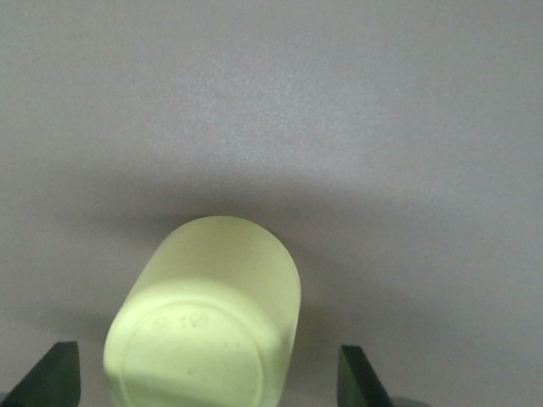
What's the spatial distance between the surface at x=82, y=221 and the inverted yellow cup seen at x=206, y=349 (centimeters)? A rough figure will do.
11 cm.
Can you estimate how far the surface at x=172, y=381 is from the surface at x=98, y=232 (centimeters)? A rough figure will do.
10 cm.
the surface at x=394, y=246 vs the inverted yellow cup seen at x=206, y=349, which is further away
The surface at x=394, y=246.
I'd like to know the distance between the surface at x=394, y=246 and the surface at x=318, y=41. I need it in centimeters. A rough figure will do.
10 cm.
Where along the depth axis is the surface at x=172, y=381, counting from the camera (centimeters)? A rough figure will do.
13 cm.
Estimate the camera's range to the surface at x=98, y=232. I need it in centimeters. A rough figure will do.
21 cm.
